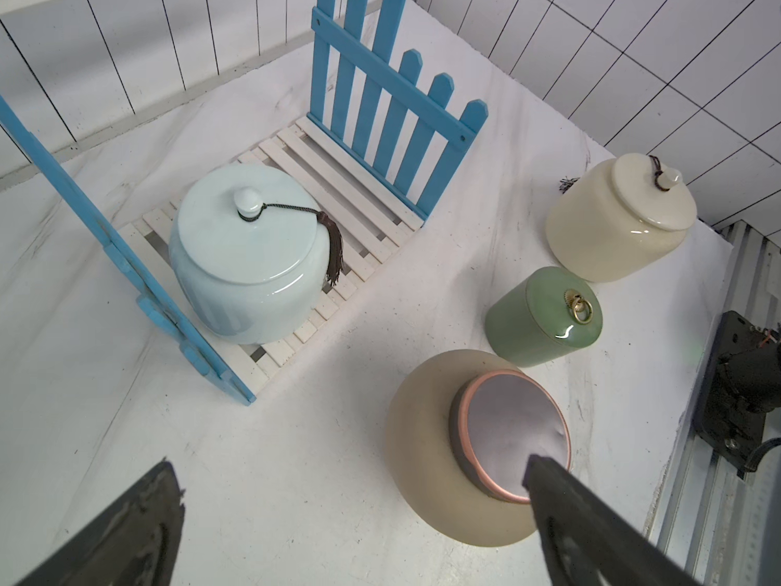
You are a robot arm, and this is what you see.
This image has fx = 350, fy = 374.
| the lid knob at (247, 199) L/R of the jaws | left |
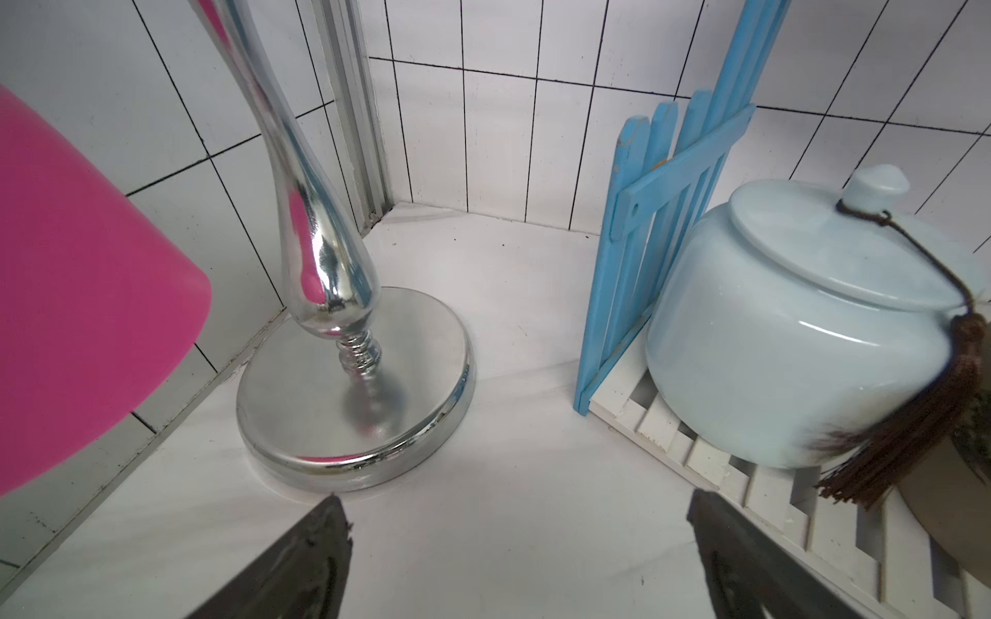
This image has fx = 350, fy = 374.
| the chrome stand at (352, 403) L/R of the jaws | left |
